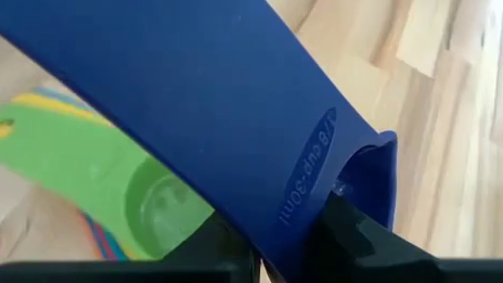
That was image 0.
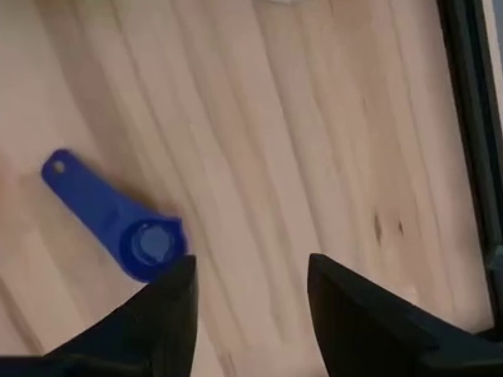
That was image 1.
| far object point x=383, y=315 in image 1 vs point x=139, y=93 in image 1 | point x=139, y=93 in image 1 |
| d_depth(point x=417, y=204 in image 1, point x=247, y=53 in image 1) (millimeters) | 48 |
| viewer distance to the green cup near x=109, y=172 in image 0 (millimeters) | 215 |
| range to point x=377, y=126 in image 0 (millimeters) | 302 |
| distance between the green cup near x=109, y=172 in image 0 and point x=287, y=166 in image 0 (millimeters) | 167 |
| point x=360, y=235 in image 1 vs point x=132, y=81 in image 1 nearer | point x=132, y=81 in image 1 |
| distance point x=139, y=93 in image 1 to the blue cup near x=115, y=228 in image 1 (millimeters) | 100 |
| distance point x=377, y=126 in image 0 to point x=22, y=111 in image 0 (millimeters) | 266 |
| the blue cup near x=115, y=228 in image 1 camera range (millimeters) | 288 |
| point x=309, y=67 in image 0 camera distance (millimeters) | 86 |
